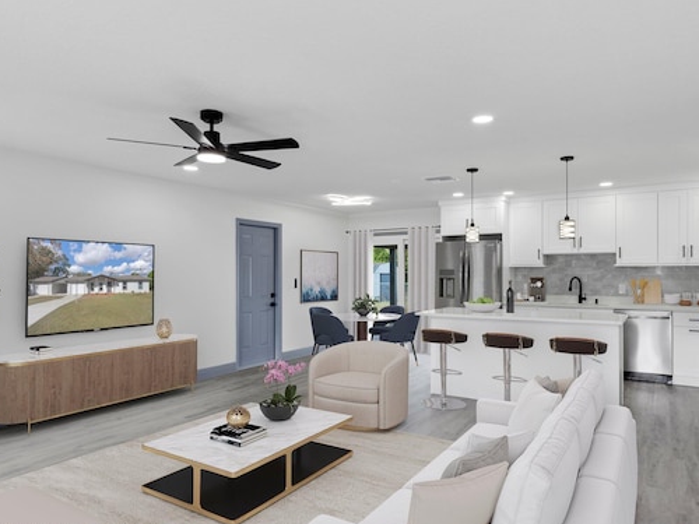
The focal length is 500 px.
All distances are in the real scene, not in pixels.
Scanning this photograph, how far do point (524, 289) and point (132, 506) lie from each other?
20.0ft

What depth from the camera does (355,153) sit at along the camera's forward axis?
190 inches

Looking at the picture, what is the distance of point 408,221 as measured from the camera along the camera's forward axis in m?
8.85

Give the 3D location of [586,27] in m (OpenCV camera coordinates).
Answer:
(1.12, -1.11, 2.34)

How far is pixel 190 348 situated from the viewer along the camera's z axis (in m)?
5.91

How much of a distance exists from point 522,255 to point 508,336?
2.97 meters

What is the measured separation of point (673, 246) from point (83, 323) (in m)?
7.02

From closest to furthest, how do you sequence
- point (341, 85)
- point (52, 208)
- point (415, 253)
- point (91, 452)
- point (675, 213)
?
point (341, 85)
point (91, 452)
point (52, 208)
point (675, 213)
point (415, 253)

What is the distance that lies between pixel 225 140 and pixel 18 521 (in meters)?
3.20

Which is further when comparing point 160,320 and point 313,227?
point 313,227

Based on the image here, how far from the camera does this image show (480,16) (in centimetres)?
225

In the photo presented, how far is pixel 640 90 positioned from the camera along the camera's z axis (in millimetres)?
3117

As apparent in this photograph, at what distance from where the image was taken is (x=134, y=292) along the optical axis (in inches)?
229

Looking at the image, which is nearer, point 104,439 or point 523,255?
point 104,439

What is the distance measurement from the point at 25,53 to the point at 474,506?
3.05m

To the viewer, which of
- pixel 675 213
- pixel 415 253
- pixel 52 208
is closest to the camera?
pixel 52 208

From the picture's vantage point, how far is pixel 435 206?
8384mm

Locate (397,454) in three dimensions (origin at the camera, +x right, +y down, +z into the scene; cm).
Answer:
(37, 149, 386)

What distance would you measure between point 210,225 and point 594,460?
571 centimetres

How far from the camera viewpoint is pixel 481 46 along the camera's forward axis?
2.56 meters

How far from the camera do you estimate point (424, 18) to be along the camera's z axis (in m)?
2.28

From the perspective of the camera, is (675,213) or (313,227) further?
(313,227)

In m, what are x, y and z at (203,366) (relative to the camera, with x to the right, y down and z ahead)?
(-1.92, 1.38, 6.69)
